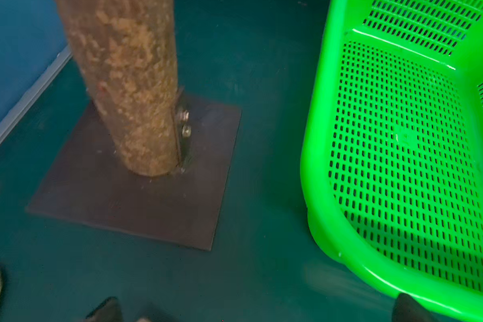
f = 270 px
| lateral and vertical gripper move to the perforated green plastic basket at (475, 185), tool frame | right by 24.0cm and down by 8.7cm |
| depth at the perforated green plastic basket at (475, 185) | 29.7cm |
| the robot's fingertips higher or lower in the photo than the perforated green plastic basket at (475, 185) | lower |
